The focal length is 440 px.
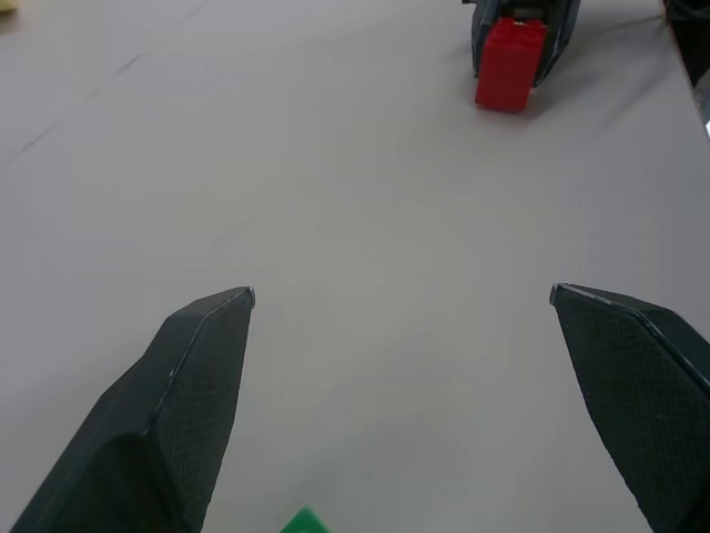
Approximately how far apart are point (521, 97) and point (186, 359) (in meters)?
0.259

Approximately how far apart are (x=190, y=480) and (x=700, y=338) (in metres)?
0.083

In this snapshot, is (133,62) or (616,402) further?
(133,62)

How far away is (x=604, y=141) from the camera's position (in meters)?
0.242

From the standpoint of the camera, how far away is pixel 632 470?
7.3cm

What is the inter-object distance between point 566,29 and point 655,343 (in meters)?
0.270

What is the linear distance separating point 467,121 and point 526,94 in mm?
39

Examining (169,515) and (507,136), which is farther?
(507,136)

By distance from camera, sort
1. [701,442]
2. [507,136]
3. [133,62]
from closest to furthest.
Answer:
[701,442]
[507,136]
[133,62]

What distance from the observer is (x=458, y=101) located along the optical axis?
0.893 ft

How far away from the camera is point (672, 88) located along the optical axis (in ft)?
0.896

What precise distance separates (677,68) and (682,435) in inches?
12.63

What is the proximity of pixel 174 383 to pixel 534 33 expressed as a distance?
0.900 ft

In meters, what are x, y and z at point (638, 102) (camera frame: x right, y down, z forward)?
(0.173, -0.101, 0.264)

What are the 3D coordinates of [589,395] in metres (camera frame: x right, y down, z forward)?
(0.047, 0.026, 0.087)

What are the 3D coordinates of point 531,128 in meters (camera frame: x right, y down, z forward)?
(0.102, -0.081, 0.251)

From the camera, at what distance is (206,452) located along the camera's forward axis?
0.070 meters

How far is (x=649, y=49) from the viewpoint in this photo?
0.303 m

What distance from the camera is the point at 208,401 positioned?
0.234 feet

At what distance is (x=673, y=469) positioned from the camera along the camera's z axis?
0.064 meters

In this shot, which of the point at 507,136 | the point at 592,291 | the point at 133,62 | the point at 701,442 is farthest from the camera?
the point at 133,62

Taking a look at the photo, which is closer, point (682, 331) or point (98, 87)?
point (682, 331)

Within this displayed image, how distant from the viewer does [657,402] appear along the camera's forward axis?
67mm
